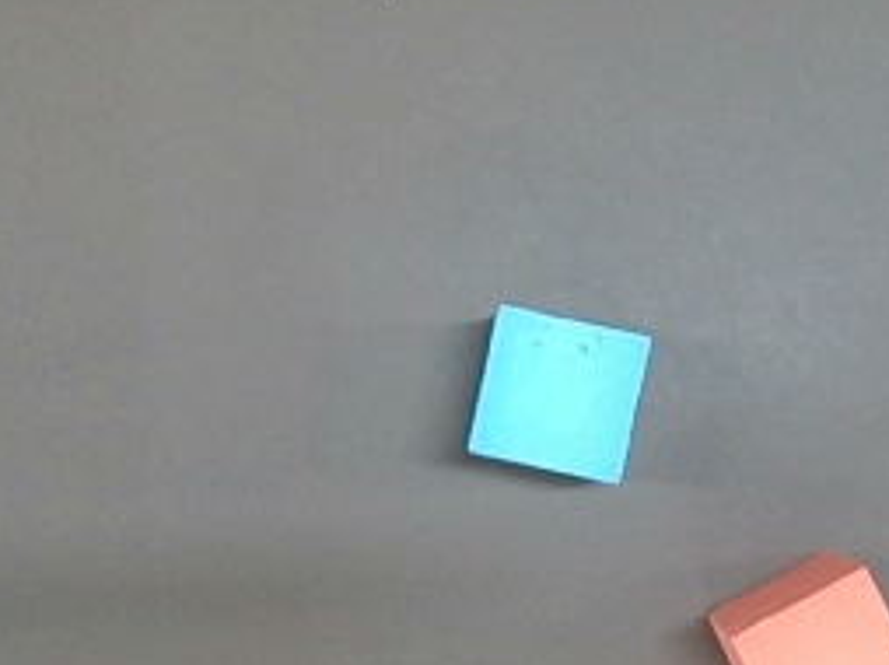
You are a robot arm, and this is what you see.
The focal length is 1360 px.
2 inches of clearance, enough for the loose blue cube at (558, 397)?
=> Nope
In this picture, how far from the camera is the orange cube at (820, 663)?
=> 21.1 inches
Estimate how far from the lens the loose blue cube at (558, 397) is.
=> 20.8 inches
